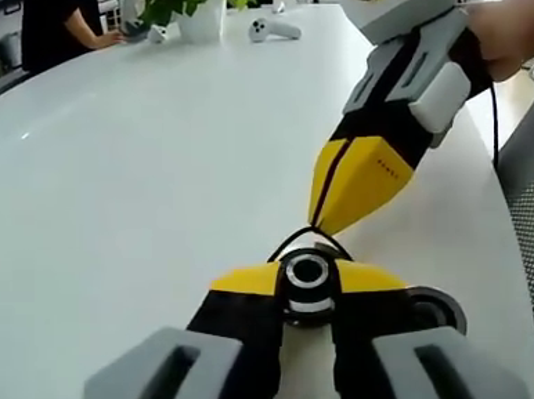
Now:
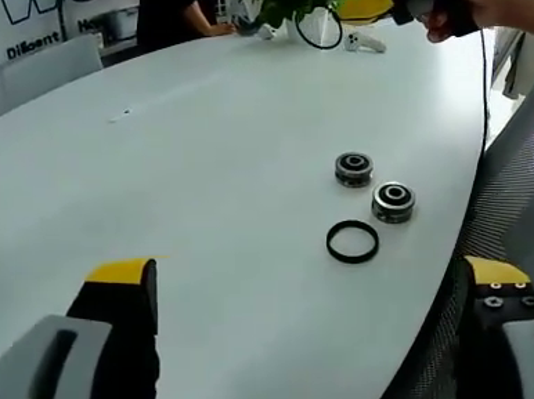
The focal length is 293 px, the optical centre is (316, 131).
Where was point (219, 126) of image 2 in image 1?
[69, 182]
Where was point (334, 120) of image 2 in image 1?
[245, 146]
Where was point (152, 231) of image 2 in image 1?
out of view
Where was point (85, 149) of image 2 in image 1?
out of view
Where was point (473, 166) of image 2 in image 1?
[499, 190]
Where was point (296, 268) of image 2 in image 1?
out of view
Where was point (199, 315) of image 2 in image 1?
out of view
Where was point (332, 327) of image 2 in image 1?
out of view
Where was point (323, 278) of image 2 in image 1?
out of view
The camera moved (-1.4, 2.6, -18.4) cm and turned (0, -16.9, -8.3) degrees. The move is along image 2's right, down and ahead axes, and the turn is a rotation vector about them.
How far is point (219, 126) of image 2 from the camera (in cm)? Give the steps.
In image 1: (69, 182)
Lens distortion: too large to triangulate
Estimated depth ≈ 43.7 cm
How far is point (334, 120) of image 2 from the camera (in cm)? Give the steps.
In image 1: (245, 146)
Lens distortion: small
Without the rotation = (245, 146) rotated by (0, 16.9, 8.3) degrees = (331, 142)
Shift in y = 142 - 120 = 22 px
Pixels from centre = 142 - 131 = 11 px
Depth = (focal length · move down - pixels from centre · move ahead) / shift = (293 · 2.6 - 11 · (-18.4)) / 22 = (761.8 - (-202.4)) / 22 = 964.2 / 22 = 43.8 cm
